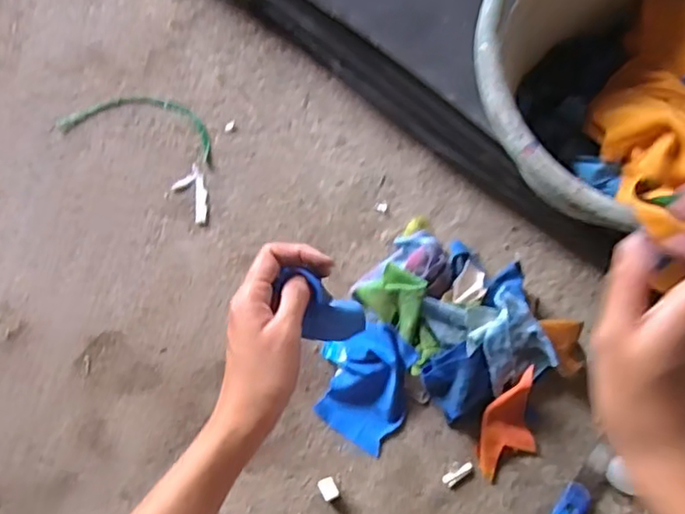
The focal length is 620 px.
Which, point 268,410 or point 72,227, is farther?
point 72,227

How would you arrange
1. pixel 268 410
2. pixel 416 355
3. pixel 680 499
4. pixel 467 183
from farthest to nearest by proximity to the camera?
pixel 467 183, pixel 416 355, pixel 268 410, pixel 680 499

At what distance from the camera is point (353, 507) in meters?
0.54

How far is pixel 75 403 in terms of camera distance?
1.874 feet

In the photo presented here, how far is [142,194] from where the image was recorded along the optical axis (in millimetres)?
624

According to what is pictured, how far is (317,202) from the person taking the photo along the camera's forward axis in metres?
0.62

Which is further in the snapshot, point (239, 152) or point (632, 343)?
point (239, 152)

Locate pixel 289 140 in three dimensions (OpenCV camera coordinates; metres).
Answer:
(-0.054, -0.120, 0.636)

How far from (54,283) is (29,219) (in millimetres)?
74

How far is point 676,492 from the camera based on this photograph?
278 mm

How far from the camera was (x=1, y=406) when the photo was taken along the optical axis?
22.42 inches

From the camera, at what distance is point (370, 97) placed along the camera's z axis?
62.2 centimetres

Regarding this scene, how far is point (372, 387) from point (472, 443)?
0.330ft

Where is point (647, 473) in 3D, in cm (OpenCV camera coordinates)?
(14.1, 10.0, 28.4)

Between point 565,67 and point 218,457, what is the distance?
0.42 meters

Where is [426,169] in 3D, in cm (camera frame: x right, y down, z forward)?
(8.5, -8.8, 61.9)

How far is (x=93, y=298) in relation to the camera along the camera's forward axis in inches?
23.56

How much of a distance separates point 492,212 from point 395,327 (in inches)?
6.15

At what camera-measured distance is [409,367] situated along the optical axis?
0.55 m

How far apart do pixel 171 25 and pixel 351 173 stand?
26.2 cm

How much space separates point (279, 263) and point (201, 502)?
5.78 inches

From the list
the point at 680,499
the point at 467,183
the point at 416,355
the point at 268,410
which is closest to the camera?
the point at 680,499

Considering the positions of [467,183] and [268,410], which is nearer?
[268,410]
